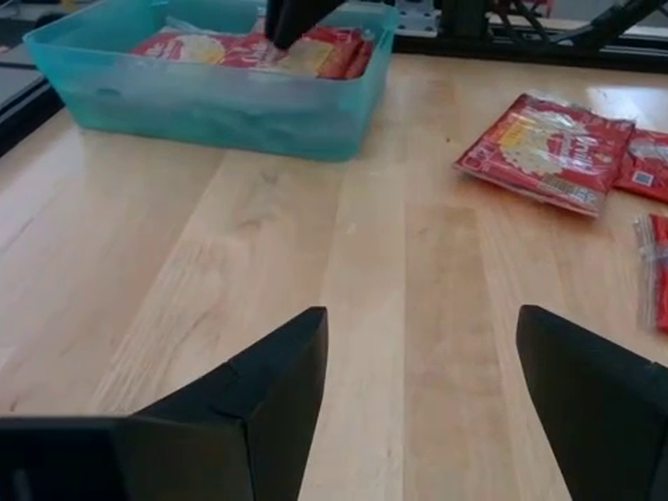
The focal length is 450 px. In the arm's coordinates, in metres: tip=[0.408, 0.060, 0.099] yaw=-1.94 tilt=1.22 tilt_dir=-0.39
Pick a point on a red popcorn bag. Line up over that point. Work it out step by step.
Red popcorn bag: at (549, 152)
Where the gripper would land: below the image
Gap right in the image: about 0.122 m
Gap up in the image: about 0.245 m
Image right, in the arm's axes = (cos(yaw), sin(yaw)) = (cos(-1.94), sin(-1.94)) = (-0.361, -0.933)
Image up, in the arm's axes = (-sin(yaw), cos(yaw)) = (0.933, -0.361)
Move = gap right * image right + gap up * image up = 0.122 * (-0.361, -0.933) + 0.245 * (0.933, -0.361) = (0.185, -0.202) m
New position = tip + move = (0.408, 0.060) + (0.185, -0.202) = (0.593, -0.142) m
Length of the move = sqrt(0.185^2 + (-0.202)^2) = 0.274 m
Lined up before moving (within 0.02 m)? 0.274 >= 0.02, so no
